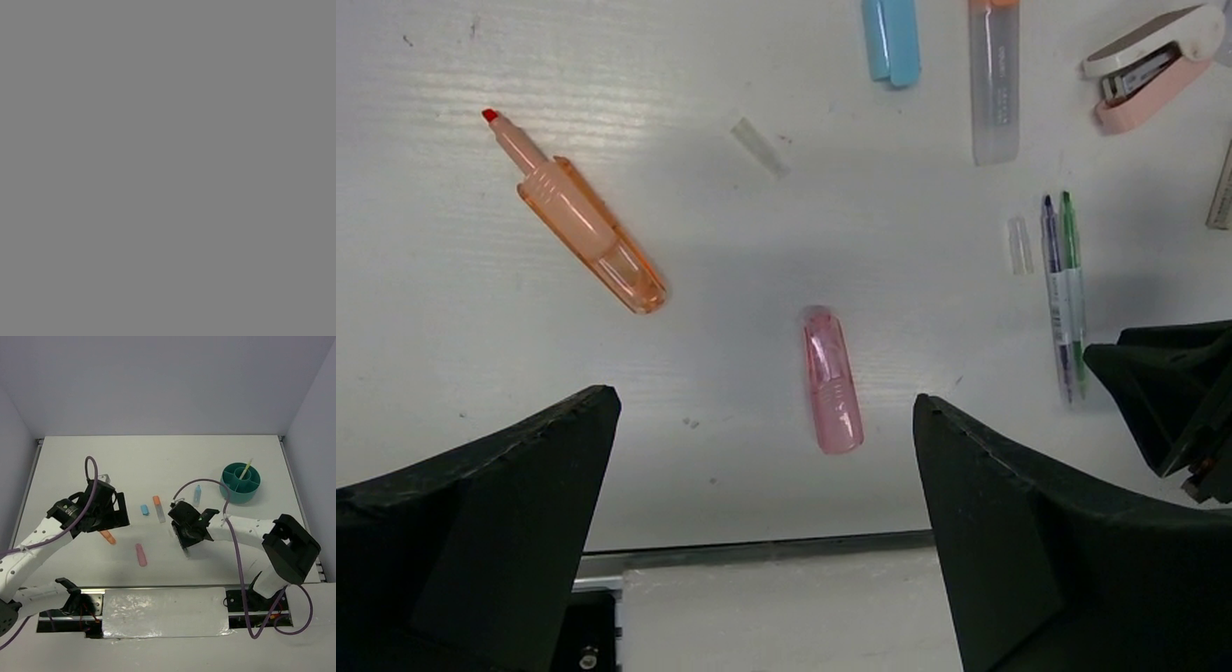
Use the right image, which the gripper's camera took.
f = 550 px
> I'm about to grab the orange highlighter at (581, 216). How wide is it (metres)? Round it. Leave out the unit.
0.03
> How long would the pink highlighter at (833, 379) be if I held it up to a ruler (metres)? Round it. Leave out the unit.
0.09
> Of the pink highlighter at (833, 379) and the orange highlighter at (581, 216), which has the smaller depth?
orange highlighter
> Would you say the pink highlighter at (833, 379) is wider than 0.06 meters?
Nope
